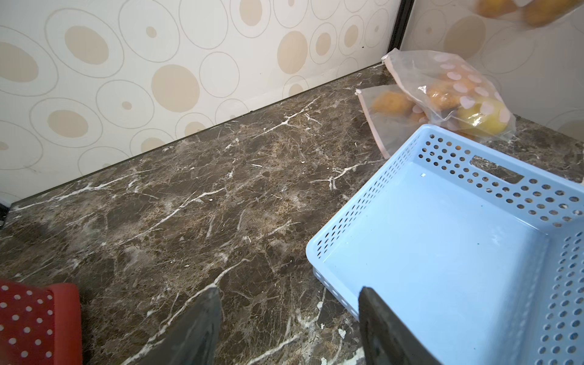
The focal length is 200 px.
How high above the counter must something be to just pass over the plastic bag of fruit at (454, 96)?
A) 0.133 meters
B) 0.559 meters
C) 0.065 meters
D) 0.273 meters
A
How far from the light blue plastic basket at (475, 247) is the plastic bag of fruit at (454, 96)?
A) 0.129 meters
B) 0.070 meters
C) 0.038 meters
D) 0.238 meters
D
